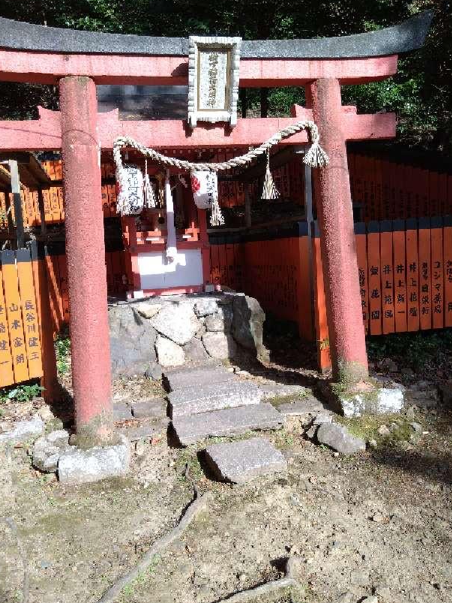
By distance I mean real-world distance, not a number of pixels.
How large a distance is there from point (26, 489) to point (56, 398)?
188cm

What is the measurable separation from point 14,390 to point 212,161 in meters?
5.95

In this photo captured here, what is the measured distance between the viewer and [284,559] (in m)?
3.52

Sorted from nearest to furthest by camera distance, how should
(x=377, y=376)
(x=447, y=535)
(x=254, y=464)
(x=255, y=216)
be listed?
(x=447, y=535), (x=254, y=464), (x=377, y=376), (x=255, y=216)

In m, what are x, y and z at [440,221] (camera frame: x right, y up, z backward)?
(3.37, 1.26, -7.45)

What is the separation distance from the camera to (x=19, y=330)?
232 inches

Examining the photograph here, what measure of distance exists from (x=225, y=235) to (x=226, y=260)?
2.21 ft

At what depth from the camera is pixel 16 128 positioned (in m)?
4.71

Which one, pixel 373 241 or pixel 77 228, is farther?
pixel 373 241

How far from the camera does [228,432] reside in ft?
17.6

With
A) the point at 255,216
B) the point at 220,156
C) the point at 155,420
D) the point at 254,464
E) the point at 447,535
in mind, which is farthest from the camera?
the point at 255,216

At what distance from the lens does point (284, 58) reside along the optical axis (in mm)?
5408

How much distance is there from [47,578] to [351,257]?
179 inches

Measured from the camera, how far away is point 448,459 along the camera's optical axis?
4.97 meters

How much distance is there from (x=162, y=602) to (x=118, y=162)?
4.12m

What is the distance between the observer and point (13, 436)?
5388 millimetres

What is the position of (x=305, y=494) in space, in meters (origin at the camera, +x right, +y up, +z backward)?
(0.75, -1.81, -4.39)

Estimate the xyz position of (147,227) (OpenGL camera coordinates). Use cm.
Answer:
(-165, 156, -988)

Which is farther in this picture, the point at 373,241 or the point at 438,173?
the point at 438,173

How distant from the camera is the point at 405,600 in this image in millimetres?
3120

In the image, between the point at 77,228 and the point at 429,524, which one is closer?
the point at 429,524

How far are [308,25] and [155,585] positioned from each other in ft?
56.6

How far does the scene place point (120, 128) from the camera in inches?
202
